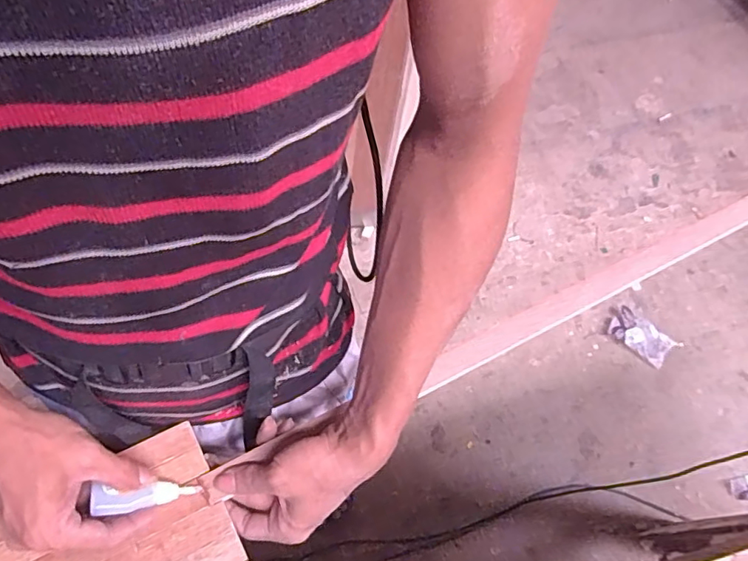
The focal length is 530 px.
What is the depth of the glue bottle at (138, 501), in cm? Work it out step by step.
Edge pixels: (90, 494), (201, 490)
Physical size ~ 8.9 cm
Size in pixels = sqrt((201 - 90)**2 + (494 - 490)**2) = 111 px
Depth = focal length * physical size / size in pixels = 530 * 8.9 / 111 = 42.5 cm
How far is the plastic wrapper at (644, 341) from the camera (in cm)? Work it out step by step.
Edge pixels: (610, 310), (668, 353)
Physical size ~ 19.7 cm
Size in pixels = sqrt((668 - 610)**2 + (353 - 310)**2) = 72 px
Depth = focal length * physical size / size in pixels = 530 * 19.7 / 72 = 145.0 cm
